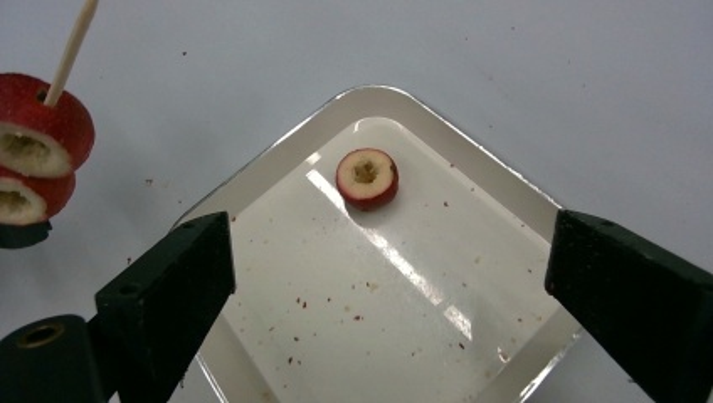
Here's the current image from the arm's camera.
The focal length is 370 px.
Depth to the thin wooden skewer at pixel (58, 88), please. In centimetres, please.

11 cm

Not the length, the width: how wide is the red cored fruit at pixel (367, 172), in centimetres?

3 cm

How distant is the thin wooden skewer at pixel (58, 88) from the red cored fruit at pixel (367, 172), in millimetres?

116 mm

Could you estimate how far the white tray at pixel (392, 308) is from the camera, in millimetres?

157 mm

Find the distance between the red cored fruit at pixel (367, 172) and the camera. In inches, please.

7 in

